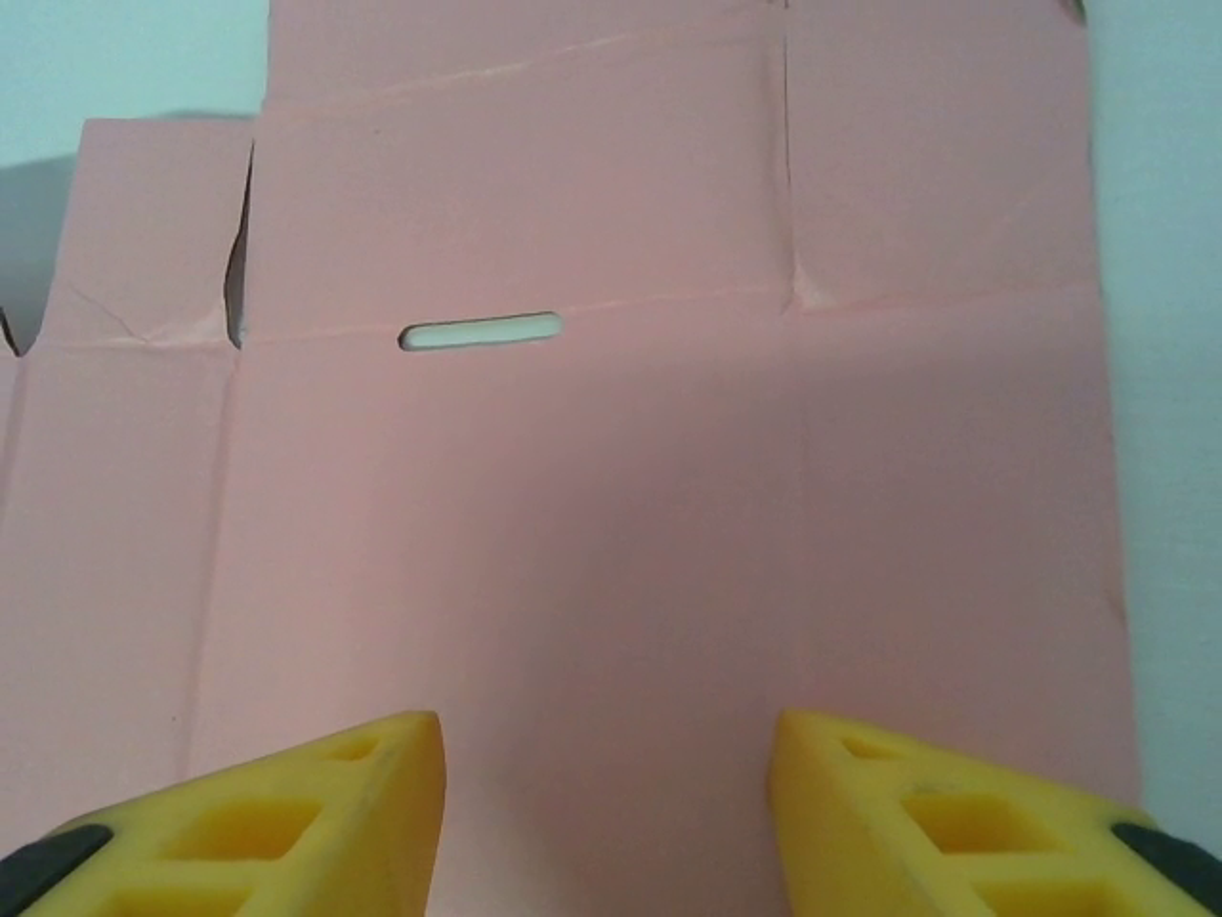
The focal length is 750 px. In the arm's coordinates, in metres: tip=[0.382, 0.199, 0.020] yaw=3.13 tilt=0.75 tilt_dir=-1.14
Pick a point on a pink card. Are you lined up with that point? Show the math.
Pink card: at (652, 518)
Spot straight below the gripper: (631, 737)
Gap right in the image ≈ 0.003 m
Gap up in the image ≈ 0.028 m
Image right, in the arm's axes = (cos(yaw), sin(yaw)) = (cos(3.13), sin(3.13)) = (-1.000, 0.012)
Image up, in the arm's axes = (-sin(yaw), cos(yaw)) = (-0.012, -1.000)
Move = gap right × image right + gap up × image up = 0.003 × (-1.000, 0.012) + 0.028 × (-0.012, -1.000) = (-0.003, -0.028) m
New position = tip + move = (0.382, 0.199) + (-0.003, -0.028) = (0.379, 0.171) m
Distance to move = √((-0.003)² + (-0.028)²) = 0.028 m
Lined up (within 0.02 m)? 0.028 ≥ 0.02, so no
